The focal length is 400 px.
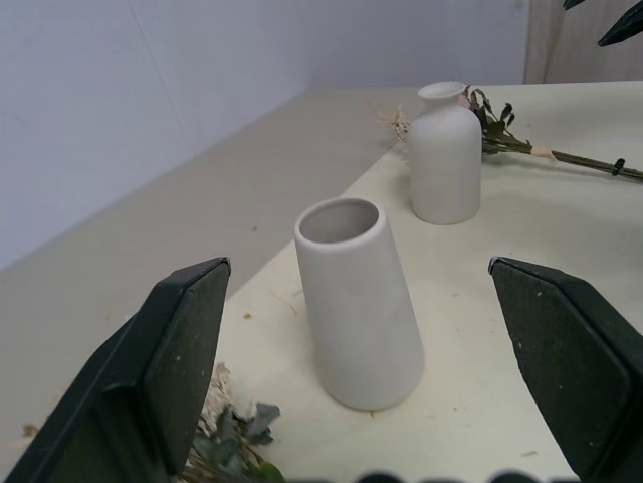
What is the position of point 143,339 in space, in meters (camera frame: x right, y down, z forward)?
(-0.029, 0.016, 0.064)

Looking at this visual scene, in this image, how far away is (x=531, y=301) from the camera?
83mm

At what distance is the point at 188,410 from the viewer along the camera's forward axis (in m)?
0.074

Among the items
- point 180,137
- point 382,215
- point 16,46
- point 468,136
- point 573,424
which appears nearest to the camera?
point 573,424

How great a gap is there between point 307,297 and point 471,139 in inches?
9.69

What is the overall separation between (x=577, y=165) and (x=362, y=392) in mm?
376

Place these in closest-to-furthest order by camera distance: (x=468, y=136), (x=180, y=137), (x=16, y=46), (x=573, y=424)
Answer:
1. (x=573, y=424)
2. (x=468, y=136)
3. (x=16, y=46)
4. (x=180, y=137)

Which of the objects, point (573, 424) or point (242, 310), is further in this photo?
point (242, 310)

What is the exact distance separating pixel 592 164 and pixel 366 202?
346 millimetres

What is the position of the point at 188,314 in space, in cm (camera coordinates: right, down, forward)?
(-2.5, 1.3, 7.4)

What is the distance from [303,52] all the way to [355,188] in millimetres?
566

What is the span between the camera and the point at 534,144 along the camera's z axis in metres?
0.530

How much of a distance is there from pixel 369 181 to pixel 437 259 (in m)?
0.191

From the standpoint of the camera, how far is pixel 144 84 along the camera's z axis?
26.49 inches

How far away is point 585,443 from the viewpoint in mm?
67

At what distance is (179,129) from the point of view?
74.1cm

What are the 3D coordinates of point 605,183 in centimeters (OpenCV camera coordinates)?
(30.9, -6.5, 42.8)

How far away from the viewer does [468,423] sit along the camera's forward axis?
25.4 centimetres

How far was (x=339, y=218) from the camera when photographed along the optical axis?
0.824 feet

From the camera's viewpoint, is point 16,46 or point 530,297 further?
point 16,46

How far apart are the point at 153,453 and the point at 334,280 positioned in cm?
15.8

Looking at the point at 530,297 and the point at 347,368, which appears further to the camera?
the point at 347,368

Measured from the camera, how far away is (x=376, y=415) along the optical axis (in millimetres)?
273
